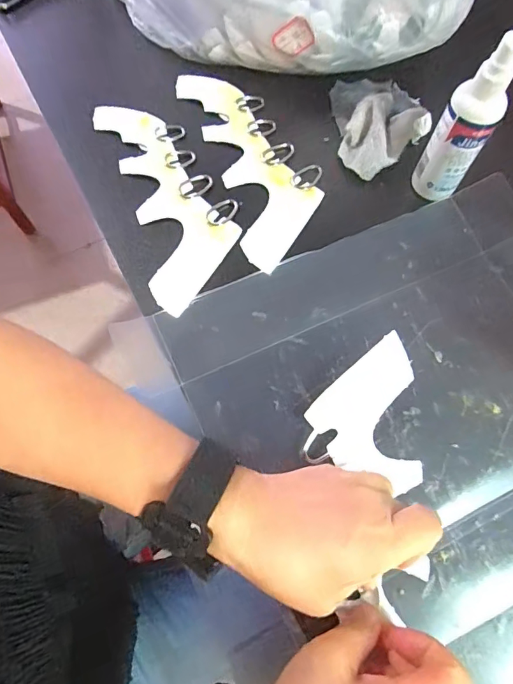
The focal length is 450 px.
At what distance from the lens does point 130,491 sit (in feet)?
0.717

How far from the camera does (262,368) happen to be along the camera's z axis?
33.7 cm

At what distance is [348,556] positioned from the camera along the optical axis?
0.222 metres

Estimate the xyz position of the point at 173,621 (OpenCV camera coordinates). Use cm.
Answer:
(-7.5, 25.3, 40.7)

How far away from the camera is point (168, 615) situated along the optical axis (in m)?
0.411

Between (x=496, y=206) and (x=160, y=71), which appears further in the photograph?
(x=160, y=71)

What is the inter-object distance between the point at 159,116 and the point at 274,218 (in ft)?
0.514

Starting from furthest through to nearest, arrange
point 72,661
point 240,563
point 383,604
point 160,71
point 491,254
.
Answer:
point 160,71 > point 491,254 > point 72,661 > point 383,604 > point 240,563

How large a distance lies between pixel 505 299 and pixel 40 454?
347 millimetres

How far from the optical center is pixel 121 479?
0.216m

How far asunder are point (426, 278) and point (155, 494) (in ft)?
0.887

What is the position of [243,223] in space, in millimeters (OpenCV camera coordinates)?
(-11, -101, 384)

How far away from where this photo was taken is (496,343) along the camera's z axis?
1.141 feet

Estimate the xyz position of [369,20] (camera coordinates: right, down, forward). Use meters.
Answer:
(0.094, -0.266, 0.374)

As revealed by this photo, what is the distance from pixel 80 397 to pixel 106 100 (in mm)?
324

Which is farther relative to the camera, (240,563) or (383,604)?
(383,604)

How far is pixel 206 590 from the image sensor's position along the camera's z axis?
0.433 metres

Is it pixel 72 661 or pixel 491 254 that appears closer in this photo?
pixel 72 661

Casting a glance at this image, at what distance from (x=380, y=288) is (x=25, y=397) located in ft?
0.878

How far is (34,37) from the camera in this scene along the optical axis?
0.472 metres

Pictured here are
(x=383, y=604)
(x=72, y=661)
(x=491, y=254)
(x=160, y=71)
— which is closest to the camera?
(x=383, y=604)

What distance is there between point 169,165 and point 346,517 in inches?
12.79

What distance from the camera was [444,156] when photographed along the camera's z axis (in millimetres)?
353
